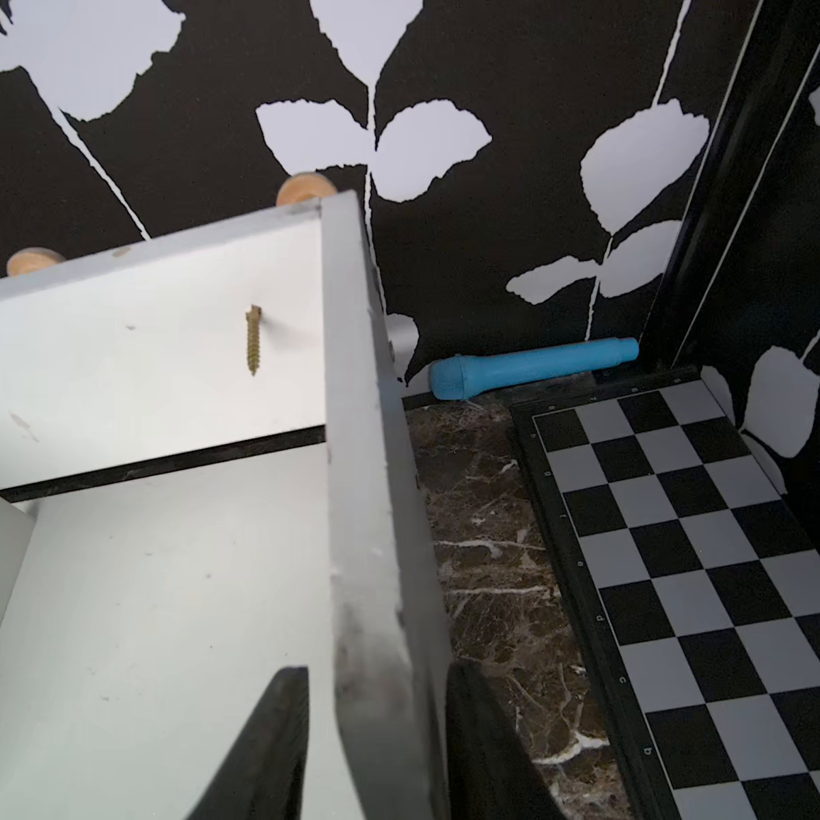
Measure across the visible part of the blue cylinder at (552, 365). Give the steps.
Physical span ≈ 23.6 cm
Edge pixels: (428, 381), (637, 355)
Apparent span = √((637 - 428)² + (381 - 355)²) = 211 px
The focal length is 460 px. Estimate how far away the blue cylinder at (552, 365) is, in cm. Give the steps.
Depth = focal length · physical span / apparent span = 460 · 23.6 / 211 = 51.5 cm
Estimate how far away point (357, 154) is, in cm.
35.1
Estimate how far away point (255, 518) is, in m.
0.21
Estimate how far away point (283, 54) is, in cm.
29.9
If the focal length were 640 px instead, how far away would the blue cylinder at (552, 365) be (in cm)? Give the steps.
Depth = focal length · physical span / apparent span = 640 · 23.6 / 211 = 71.6 cm
